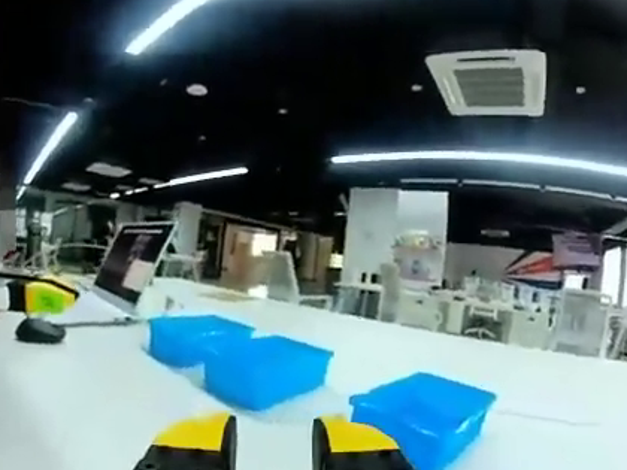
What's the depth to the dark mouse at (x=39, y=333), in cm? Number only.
35.3
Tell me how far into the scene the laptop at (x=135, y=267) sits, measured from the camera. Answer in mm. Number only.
704
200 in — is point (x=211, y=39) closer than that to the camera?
Yep
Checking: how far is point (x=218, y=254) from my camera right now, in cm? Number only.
472.2
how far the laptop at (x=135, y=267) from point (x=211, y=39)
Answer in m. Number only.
2.350
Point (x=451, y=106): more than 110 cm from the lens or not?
Yep
